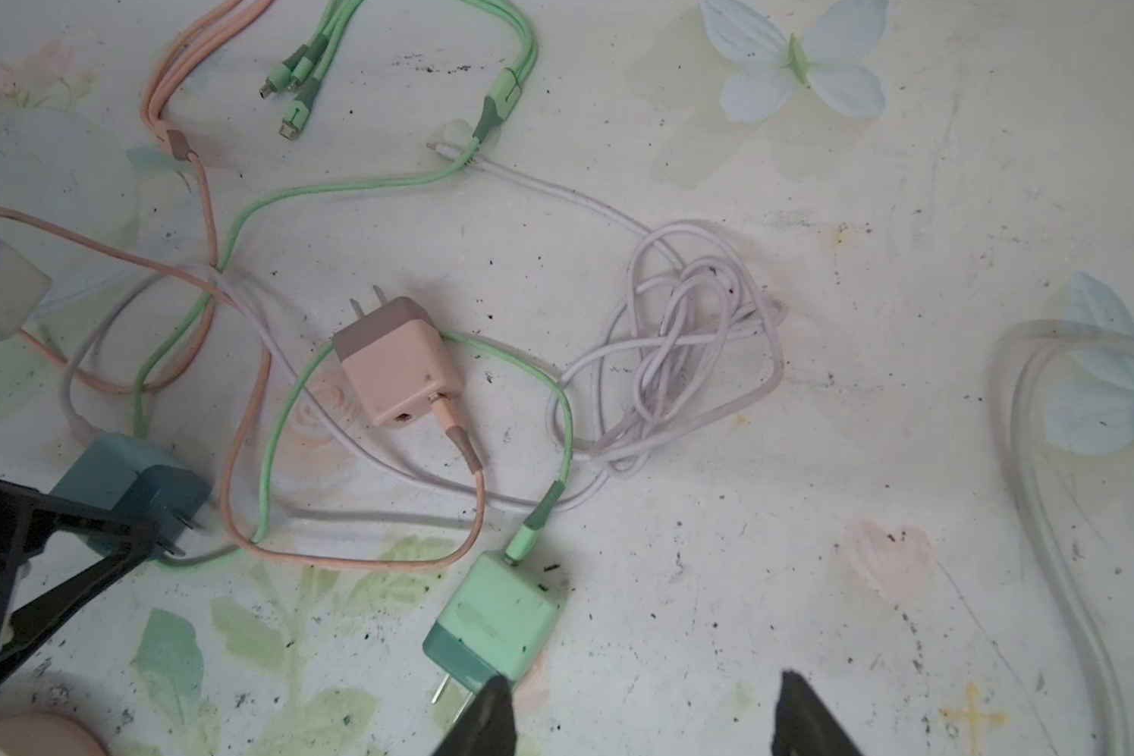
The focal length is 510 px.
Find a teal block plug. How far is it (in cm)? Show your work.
Location: (488, 633)
Opposite edges: (450, 599), (535, 656)
Apparent size = √((535 - 450)² + (656 - 599)²) = 102 px
Real size ≈ 4.2 cm
Distance from the camera = focal length · real size / apparent size = 510 · 4.2 / 102 = 21.0 cm
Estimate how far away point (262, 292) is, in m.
0.278
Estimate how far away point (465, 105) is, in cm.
29.4
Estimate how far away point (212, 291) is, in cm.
27.7
